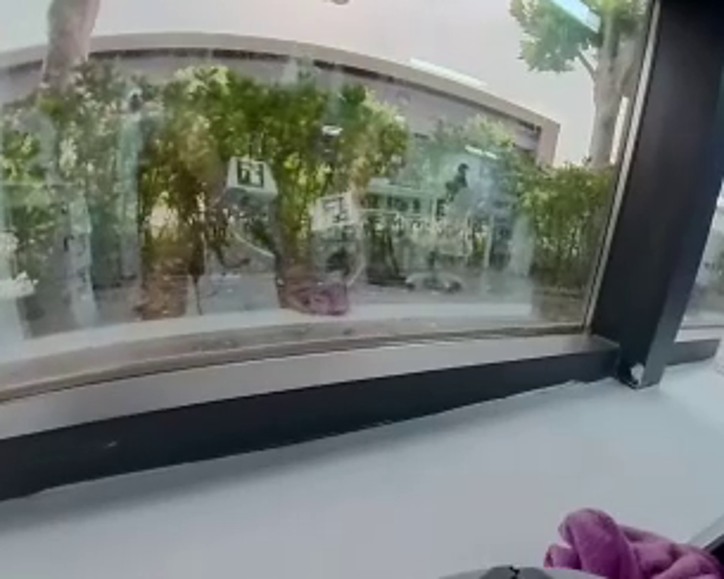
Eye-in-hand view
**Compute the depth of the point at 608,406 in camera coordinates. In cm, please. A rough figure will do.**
36 cm

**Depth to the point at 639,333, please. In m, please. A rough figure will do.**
0.40 m

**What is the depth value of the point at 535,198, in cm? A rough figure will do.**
44 cm

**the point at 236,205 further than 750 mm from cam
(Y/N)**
N

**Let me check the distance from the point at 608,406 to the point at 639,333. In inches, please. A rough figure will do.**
5 in

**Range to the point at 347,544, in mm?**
206 mm

